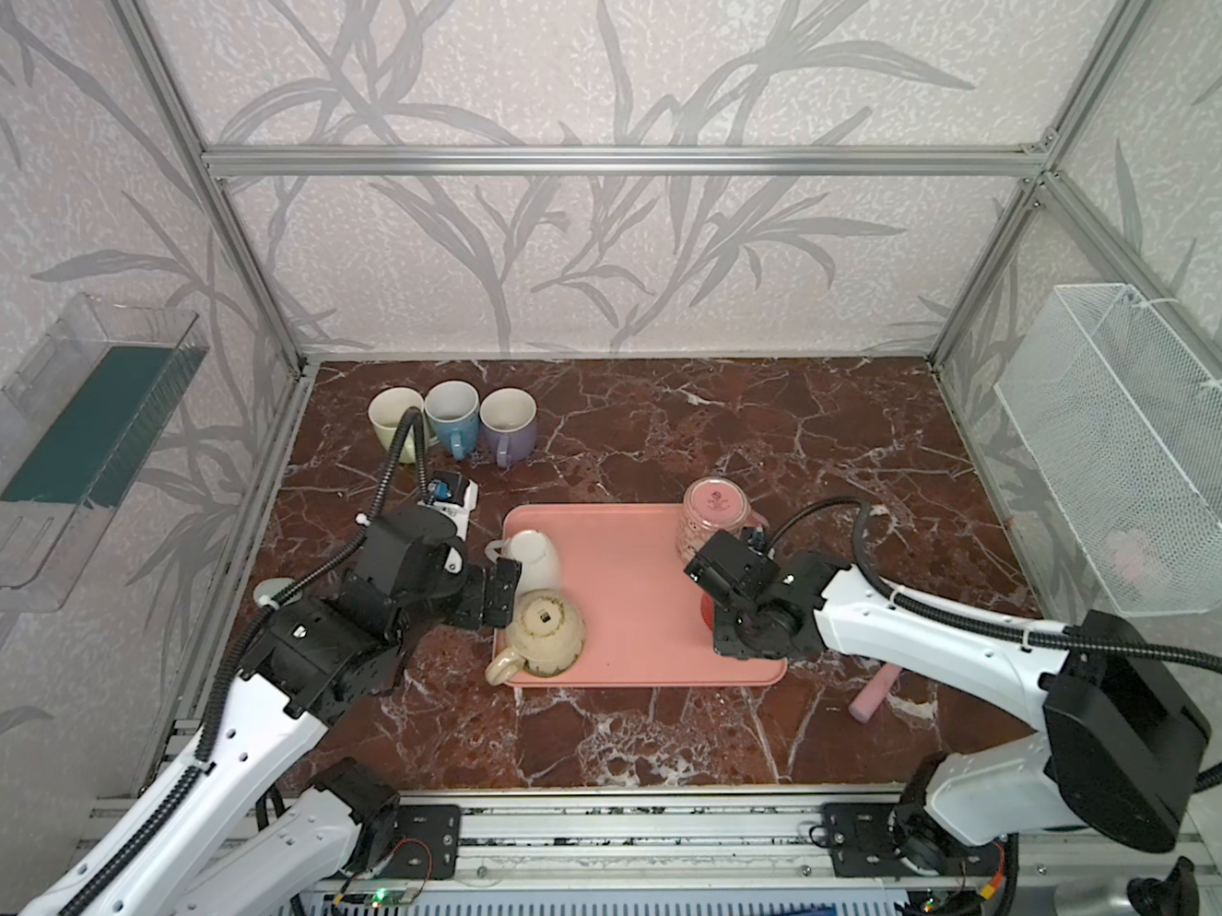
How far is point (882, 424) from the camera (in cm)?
115.6
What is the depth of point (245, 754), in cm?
44.5
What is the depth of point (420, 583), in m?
0.549
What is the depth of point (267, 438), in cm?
118.9
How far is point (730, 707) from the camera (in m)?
0.853
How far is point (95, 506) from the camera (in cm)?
61.5
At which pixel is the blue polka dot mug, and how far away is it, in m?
(452, 405), 1.077 m
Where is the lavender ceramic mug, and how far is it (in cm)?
(511, 416), 108.5 cm
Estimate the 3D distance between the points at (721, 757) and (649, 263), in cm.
74.1
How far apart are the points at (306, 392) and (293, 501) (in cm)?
24.7
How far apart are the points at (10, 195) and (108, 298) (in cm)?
16.1
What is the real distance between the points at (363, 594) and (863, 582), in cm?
41.4
